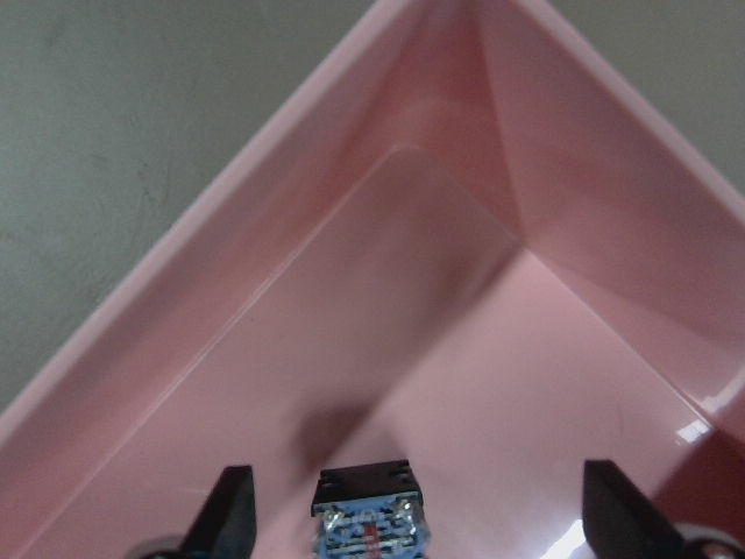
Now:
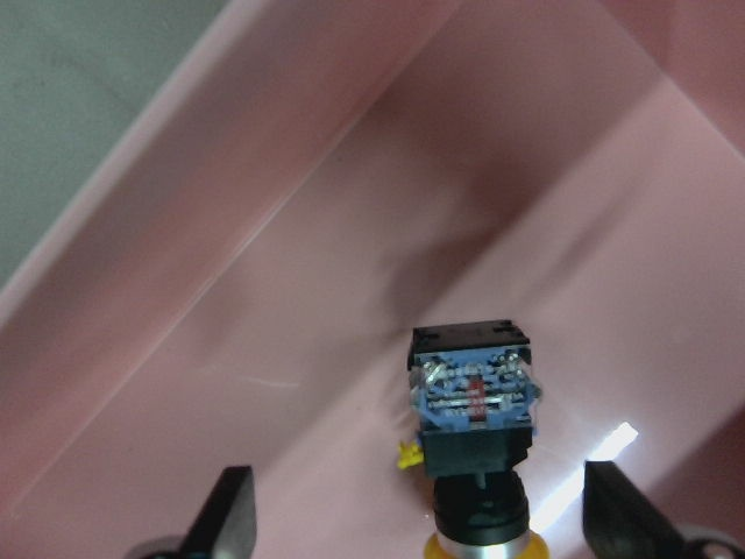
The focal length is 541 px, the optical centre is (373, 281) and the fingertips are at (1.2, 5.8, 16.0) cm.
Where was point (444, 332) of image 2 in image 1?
[346, 477]
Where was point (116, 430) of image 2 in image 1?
out of view
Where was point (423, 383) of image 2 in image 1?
[323, 531]
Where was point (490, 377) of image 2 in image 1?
[383, 523]
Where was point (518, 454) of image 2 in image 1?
out of view
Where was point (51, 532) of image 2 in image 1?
out of view
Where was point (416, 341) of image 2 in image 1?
[318, 489]
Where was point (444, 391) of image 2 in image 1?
[341, 538]
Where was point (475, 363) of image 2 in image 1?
[369, 511]
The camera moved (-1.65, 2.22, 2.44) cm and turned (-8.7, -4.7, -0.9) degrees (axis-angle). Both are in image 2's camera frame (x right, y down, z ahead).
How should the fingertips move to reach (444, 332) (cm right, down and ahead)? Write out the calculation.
Same point in image 1: (346, 477)
Lens distortion: small
With the camera's turn undone = (346, 477) rotated by (8.7, 4.7, 0.9) degrees = (388, 388)
Shift in x = 388 - 444 = -56 px
Pixels from centre = 388 - 373 = 15 px
Depth = (focal length × move right - pixels from centre × move ahead) / shift = (541 × (-1.65) - 15 × 2.44) / (-56) = (-892.65 - 36.6) / (-56) = -929.25 / (-56) = 16.6 cm
Right of the camera = (x - centre x) × depth / focal length = (444 - 373) × 16.6 / 541 = 2.2 cm
Down from the camera = (y - centre y) × depth / focal length = (332 - 281) × 16.6 / 541 = 1.6 cm
From the fingertips = (right, down, depth) - fingertips = (2.2, 1.6, 16.6) - (1.2, 5.8, 16.0) = (1.0, -4.2, 0.6) cm
Is that point where the fingertips would close? no
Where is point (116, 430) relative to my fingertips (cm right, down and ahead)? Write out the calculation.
Same point in image 1: out of view, so can't triangulate
Depth ≈ 18.9 cm
Right of the camera = (x - centre x) × depth / focal length = (116 - 373) × 18.9 / 541 = -9.0 cm
Down from the camera = (y - centre y) × depth / focal length = (430 - 281) × 18.9 / 541 = 5.2 cm
From the fingertips = (right, down, depth) - fingertips = (-9.0, 5.2, 18.9) - (1.2, 5.8, 16.0) = (-10.2, -0.6, 2.9) cm
Is that point where the fingertips would close? no
